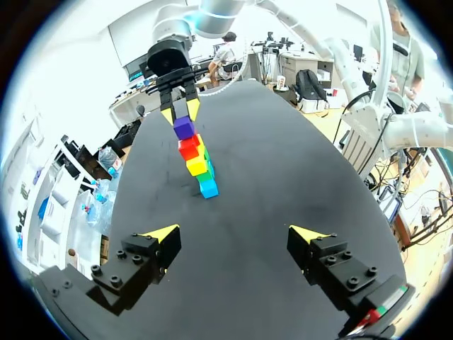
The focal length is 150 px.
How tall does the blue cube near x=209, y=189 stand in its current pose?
As it sits, the blue cube near x=209, y=189 is 34 mm tall.
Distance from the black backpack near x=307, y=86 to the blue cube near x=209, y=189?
From the blue cube near x=209, y=189 to the black backpack near x=307, y=86 it is 1970 mm.
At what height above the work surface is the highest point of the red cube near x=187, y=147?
The top of the red cube near x=187, y=147 is 120 mm above the work surface.
